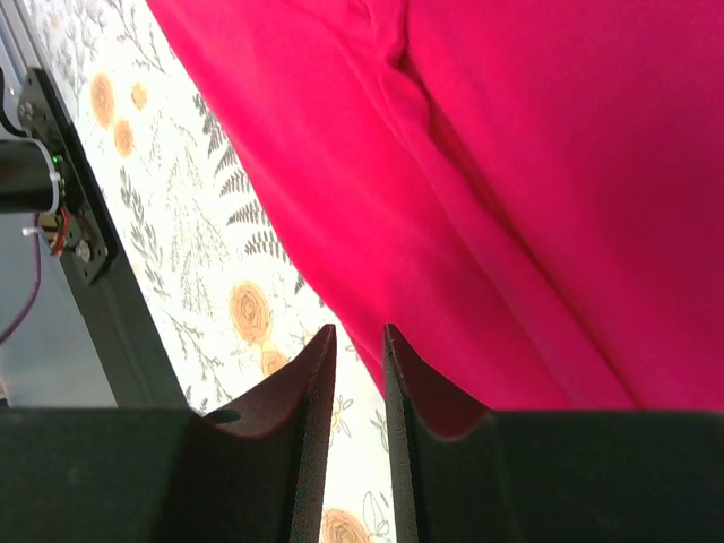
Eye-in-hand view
**Question:** What's the depth of pixel (104, 308) in this frame?
[a] 88 mm [b] 188 mm [c] 400 mm [d] 41 mm
**Answer:** [c]

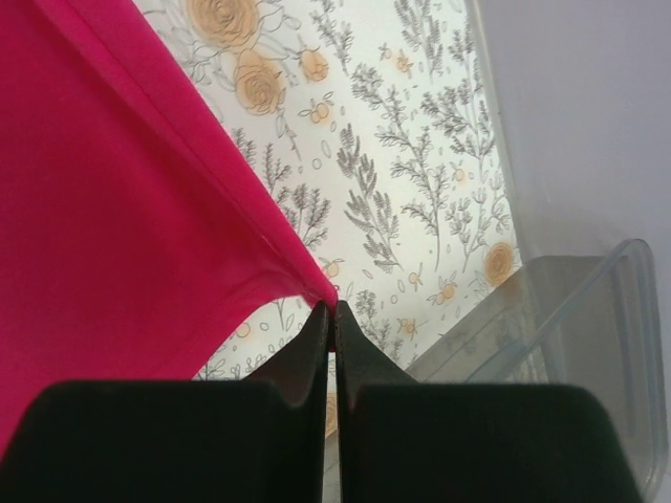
**Question:** What's the depth of pixel (499, 224) in this frame?
[a] 231 mm [b] 358 mm
**Answer:** [b]

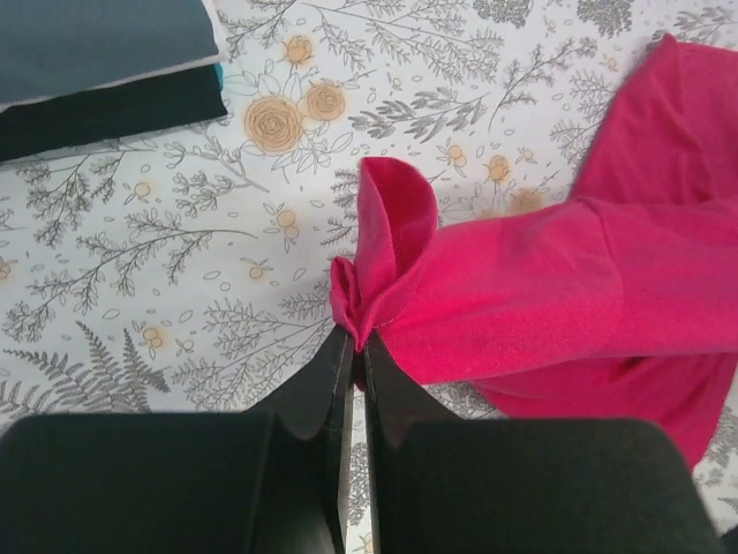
**Question:** What's the depth of pixel (438, 194) in this frame?
[a] 84 mm [b] 342 mm [c] 214 mm [d] 134 mm
**Answer:** [b]

